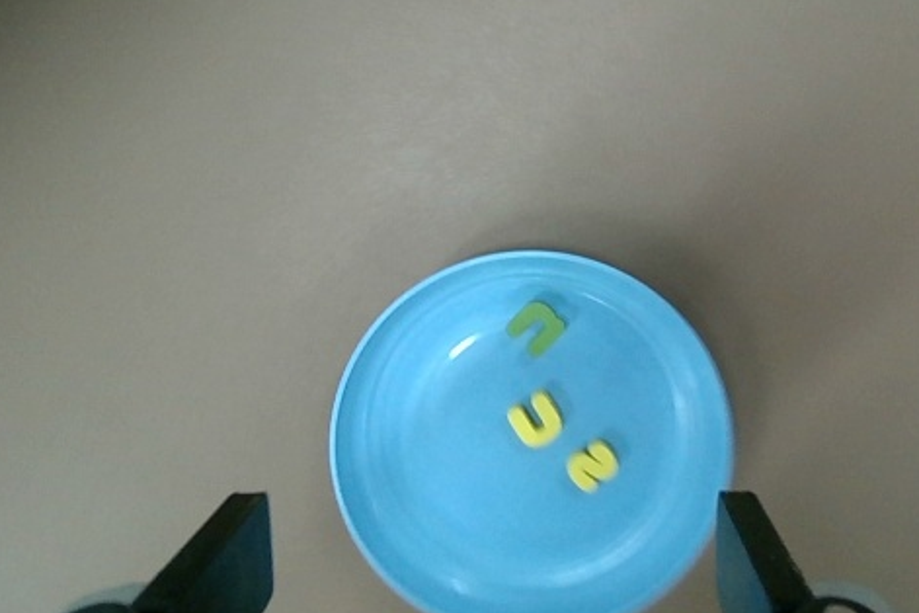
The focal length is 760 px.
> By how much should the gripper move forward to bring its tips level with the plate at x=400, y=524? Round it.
Approximately 0.21 meters
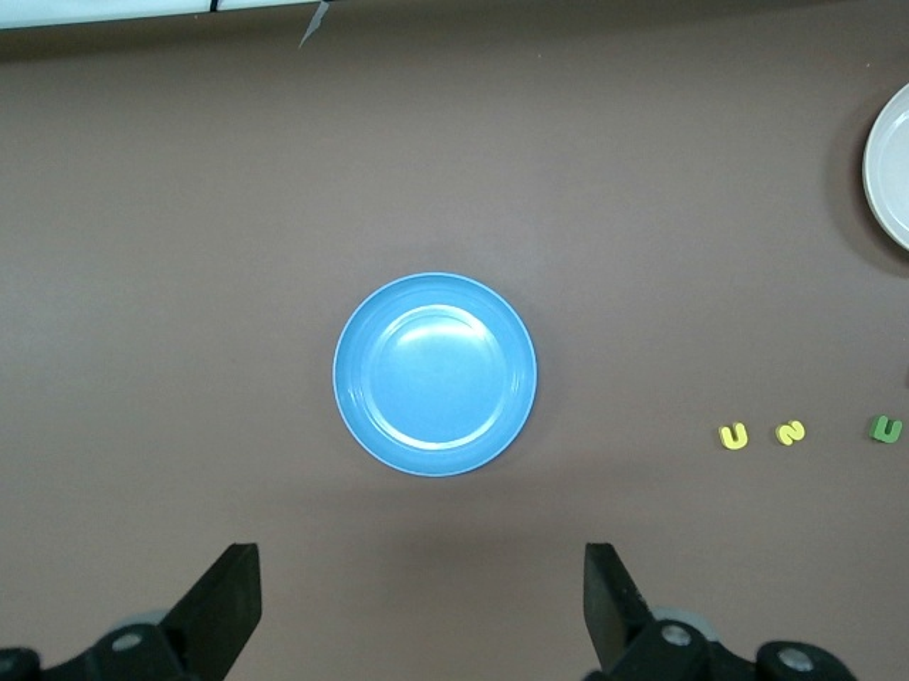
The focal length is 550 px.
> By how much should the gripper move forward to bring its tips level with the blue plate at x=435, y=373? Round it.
Approximately 0.39 meters
